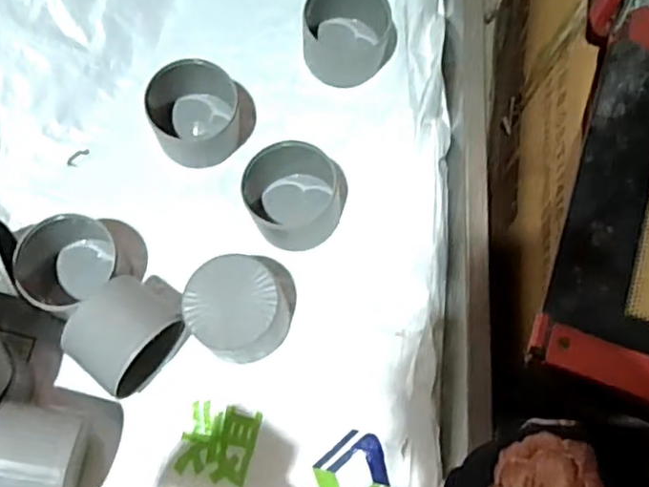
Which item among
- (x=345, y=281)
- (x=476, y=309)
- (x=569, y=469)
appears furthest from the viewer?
(x=345, y=281)

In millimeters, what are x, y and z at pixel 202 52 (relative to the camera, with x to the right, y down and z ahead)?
(-158, -249, 844)

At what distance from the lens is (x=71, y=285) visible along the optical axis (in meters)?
0.768

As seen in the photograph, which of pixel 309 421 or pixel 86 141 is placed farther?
pixel 86 141

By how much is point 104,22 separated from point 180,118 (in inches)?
6.43

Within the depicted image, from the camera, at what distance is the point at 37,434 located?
613 millimetres

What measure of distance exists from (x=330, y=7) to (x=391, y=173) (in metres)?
0.215

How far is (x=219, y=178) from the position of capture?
0.809m

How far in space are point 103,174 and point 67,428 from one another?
330 millimetres

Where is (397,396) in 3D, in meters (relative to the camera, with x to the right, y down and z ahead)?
(0.080, 0.168, 0.719)

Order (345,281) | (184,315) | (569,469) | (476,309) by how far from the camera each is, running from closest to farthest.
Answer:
(569,469) → (476,309) → (184,315) → (345,281)

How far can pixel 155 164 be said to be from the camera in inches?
32.24

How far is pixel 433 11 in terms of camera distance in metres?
0.801

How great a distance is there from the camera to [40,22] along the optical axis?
815mm

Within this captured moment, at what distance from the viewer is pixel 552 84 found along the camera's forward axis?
0.580 metres

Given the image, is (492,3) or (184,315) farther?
(492,3)

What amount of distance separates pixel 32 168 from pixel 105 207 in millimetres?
105

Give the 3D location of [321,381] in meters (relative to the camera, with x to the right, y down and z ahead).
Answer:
(-0.004, 0.154, 0.731)

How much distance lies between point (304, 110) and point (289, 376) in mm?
342

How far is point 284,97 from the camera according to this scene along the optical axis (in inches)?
33.26

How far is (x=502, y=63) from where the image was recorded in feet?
2.800

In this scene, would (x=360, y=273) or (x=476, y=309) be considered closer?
(x=476, y=309)

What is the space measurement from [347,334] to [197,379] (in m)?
0.178
